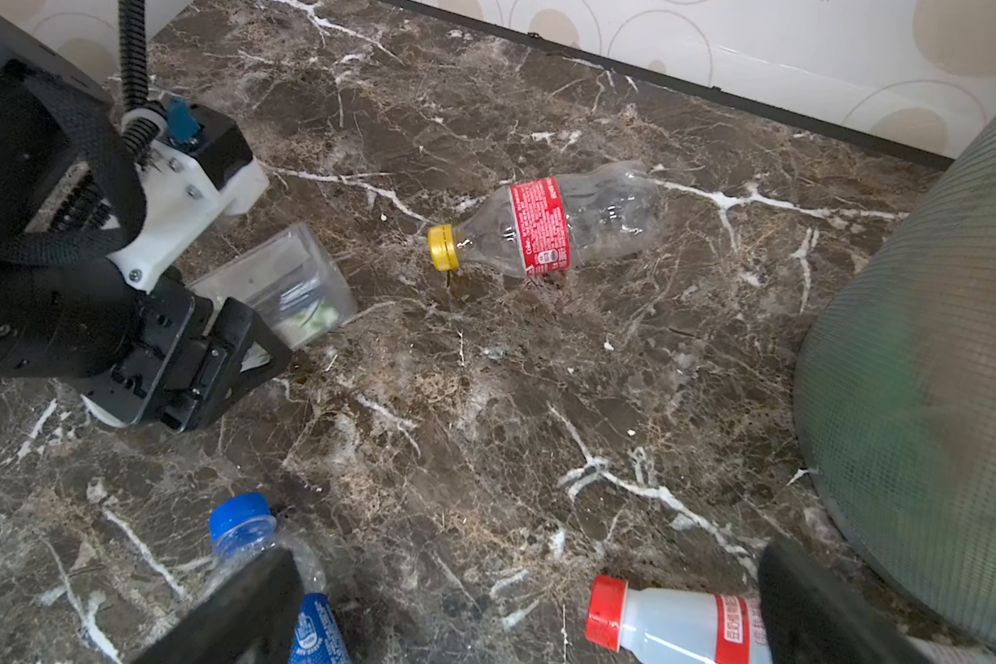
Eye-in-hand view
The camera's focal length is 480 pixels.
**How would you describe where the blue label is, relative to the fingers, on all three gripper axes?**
Left: 9.8cm / down: 16.0cm / forward: 6.9cm

